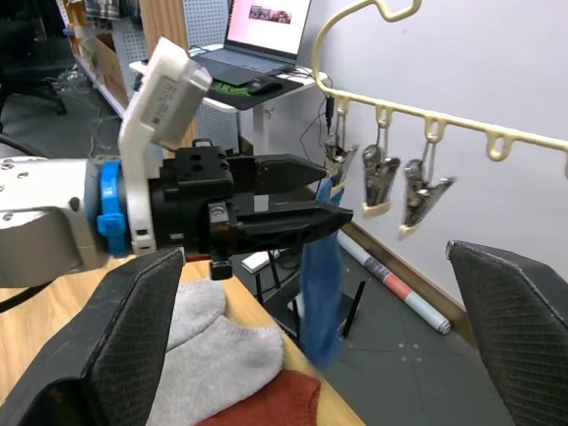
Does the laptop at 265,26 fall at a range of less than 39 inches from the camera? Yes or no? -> No.
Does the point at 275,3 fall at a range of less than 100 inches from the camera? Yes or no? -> Yes.
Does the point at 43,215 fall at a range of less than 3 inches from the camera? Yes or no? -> No.
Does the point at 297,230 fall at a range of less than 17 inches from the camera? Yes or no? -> Yes.
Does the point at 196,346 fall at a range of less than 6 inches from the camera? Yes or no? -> No.
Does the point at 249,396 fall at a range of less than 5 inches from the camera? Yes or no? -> No.
